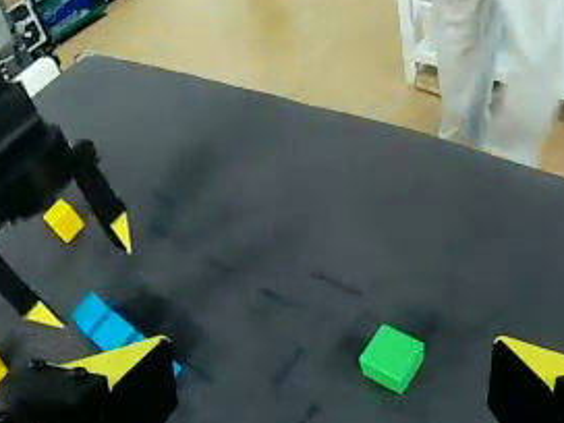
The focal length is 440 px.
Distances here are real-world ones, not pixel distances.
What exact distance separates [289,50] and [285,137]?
67.38 inches

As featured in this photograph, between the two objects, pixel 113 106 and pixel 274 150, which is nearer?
pixel 274 150

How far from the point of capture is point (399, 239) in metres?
0.343

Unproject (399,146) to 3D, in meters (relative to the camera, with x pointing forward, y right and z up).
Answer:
(0.412, 0.113, 0.064)

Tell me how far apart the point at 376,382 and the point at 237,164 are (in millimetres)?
269

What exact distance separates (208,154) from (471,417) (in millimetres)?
371

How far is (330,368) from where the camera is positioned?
0.289 metres

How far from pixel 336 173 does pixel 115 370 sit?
34.0 cm

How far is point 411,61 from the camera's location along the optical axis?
1576mm

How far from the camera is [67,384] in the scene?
0.076 m

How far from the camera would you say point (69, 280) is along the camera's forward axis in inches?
16.24

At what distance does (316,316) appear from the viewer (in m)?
0.319

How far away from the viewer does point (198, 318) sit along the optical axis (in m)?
0.345

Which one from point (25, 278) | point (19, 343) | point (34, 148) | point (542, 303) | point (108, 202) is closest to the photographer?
point (34, 148)

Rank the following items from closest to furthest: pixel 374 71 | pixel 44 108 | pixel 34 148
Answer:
1. pixel 34 148
2. pixel 44 108
3. pixel 374 71

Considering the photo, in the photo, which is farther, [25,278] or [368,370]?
[25,278]

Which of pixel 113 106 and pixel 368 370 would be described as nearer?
pixel 368 370

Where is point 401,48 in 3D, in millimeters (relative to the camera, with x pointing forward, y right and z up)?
(1817, 520, 731)

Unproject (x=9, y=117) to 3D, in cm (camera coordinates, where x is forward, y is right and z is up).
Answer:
(23.6, -17.6, 5.6)

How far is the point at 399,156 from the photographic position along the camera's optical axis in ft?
1.321

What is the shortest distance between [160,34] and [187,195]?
8.238 ft

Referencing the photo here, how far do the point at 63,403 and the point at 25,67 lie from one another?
271.6 centimetres

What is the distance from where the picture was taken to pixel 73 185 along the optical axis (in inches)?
20.47
